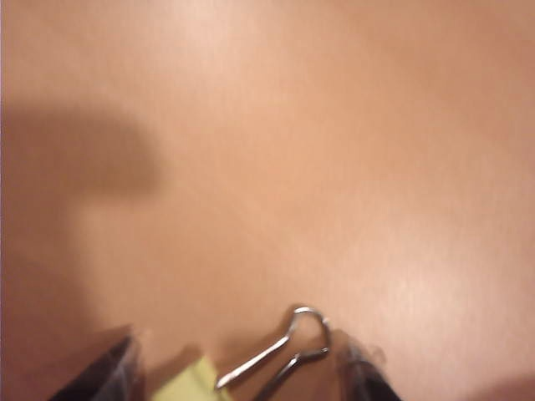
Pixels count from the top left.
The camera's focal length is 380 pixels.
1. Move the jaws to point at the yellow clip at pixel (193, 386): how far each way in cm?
left by 1.2 centimeters, down by 1.0 centimeters
